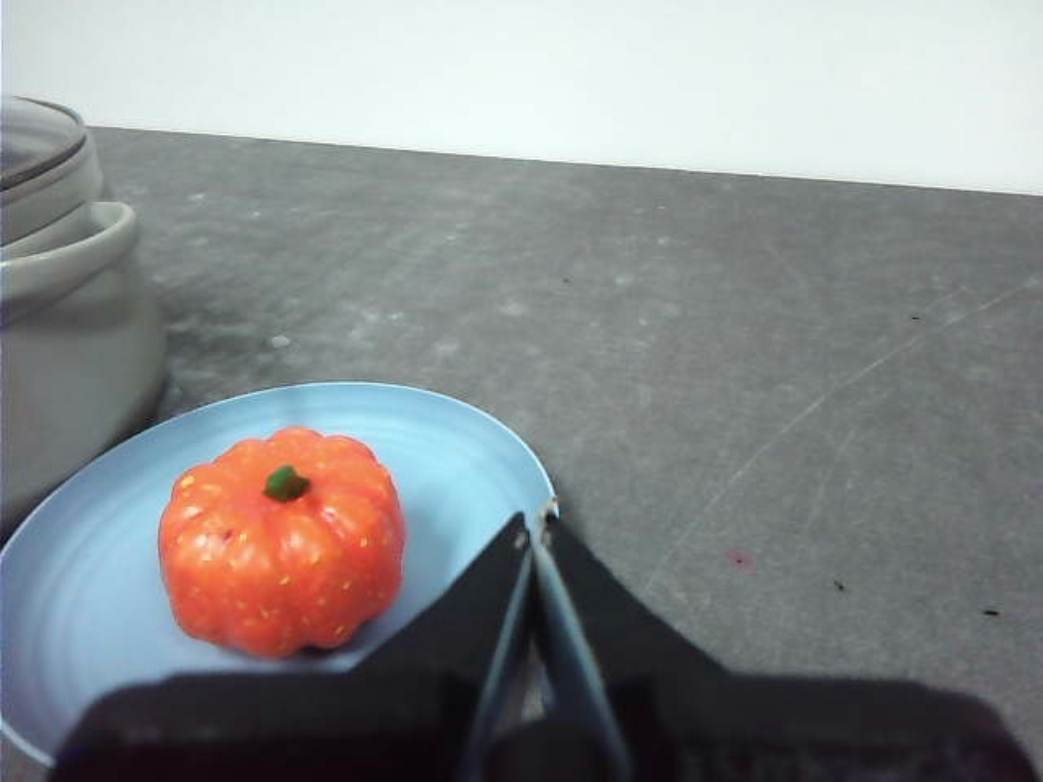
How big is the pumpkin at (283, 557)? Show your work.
Real size ≈ 7.3 cm
Edge pixels: (263, 440), (300, 647)
Size in pixels = sqrt((300 - 263)^2 + (647 - 440)^2) = 210 px
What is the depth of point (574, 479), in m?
0.336
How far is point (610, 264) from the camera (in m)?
0.540
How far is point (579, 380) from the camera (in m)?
0.407
